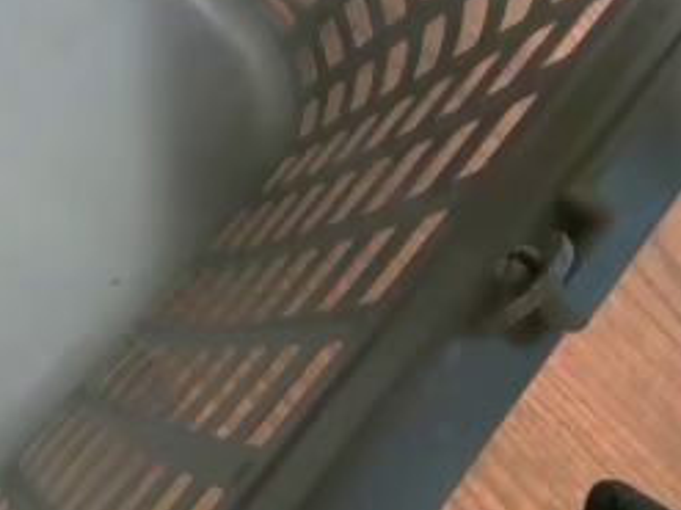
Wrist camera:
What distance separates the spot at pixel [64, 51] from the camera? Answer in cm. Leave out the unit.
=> 37.6
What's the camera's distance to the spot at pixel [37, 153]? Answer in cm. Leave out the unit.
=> 36.5
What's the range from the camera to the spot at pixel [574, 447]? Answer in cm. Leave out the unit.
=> 46.9
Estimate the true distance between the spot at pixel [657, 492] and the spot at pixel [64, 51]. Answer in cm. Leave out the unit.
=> 36.2
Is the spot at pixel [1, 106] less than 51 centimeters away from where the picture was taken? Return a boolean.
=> True
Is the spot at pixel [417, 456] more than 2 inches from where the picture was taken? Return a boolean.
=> True
